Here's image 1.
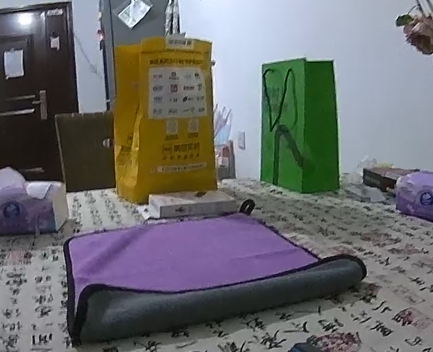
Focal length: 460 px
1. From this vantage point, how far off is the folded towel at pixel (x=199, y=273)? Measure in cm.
49.6
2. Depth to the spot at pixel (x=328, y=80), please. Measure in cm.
91.5
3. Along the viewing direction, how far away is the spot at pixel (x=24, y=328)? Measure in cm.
36.8
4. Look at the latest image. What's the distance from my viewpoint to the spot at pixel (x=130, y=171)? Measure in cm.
86.7
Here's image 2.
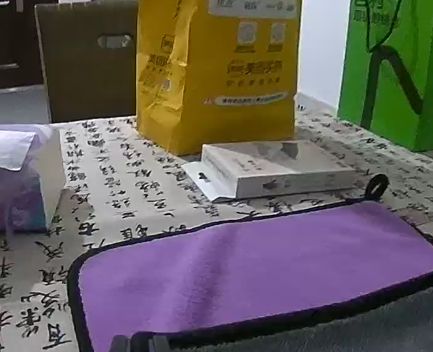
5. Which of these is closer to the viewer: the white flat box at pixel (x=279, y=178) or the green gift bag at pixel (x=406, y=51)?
white flat box
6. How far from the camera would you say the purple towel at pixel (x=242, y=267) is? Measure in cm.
31.0
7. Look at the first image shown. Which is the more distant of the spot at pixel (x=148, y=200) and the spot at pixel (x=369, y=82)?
spot at pixel (x=369, y=82)
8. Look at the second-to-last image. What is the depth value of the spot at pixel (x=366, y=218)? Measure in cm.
72.6
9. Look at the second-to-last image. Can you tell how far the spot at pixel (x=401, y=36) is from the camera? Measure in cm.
115.1
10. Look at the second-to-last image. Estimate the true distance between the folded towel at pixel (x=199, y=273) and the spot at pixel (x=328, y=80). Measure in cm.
57.5
